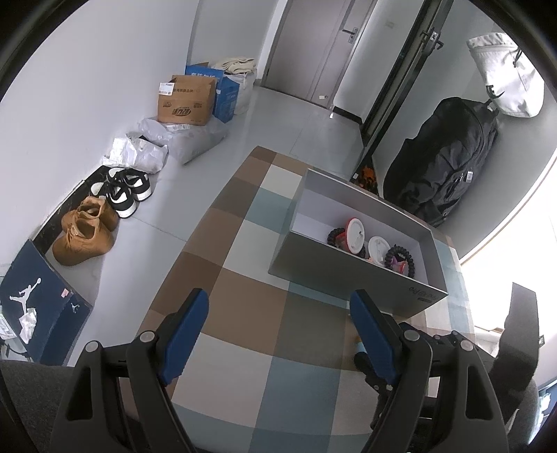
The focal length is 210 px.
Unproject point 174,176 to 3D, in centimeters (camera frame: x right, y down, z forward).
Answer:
(-44.7, -26.7, 82.8)

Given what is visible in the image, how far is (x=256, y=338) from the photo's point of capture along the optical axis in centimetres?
15.8

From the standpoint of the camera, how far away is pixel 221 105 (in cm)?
104.4

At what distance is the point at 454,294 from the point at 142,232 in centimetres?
85.1

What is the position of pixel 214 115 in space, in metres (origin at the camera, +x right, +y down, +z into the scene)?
(-0.370, -0.709, 1.068)

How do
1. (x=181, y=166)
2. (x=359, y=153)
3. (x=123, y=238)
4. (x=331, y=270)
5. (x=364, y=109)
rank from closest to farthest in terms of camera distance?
(x=331, y=270) < (x=123, y=238) < (x=181, y=166) < (x=359, y=153) < (x=364, y=109)

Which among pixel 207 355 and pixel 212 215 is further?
pixel 212 215

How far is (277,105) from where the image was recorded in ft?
5.682

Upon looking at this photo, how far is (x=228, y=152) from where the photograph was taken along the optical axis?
1035 millimetres

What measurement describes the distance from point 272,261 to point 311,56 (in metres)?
2.492

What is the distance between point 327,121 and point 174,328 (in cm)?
213.2

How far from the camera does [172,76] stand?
0.780 metres

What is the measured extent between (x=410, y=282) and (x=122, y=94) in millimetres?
1077

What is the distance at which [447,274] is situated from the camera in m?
0.281

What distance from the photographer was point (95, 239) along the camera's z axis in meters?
0.475

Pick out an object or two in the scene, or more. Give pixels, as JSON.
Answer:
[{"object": "blue bracelet", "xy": [359, 347]}]

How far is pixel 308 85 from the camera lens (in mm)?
1949
